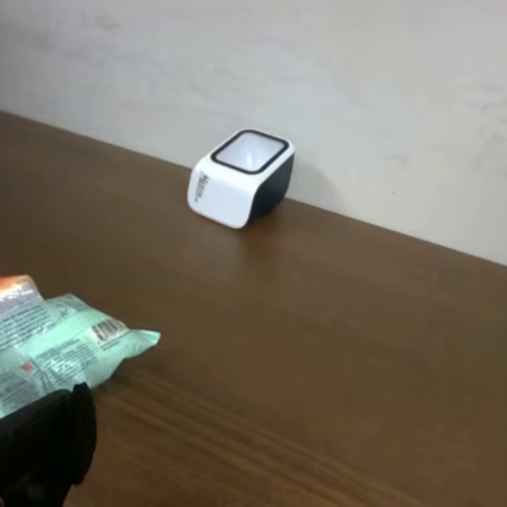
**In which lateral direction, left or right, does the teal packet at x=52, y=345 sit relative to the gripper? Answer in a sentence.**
To bring the tool in line with the teal packet at x=52, y=345, nudge it left.

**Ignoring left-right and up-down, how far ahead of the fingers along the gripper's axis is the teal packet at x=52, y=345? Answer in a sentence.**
Moving straight along its axis, the tool tip reaches the level of the teal packet at x=52, y=345 after 6.1 in.

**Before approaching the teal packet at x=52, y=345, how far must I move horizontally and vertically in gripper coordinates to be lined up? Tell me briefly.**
Shift 6.2 in left and 3.8 in down.

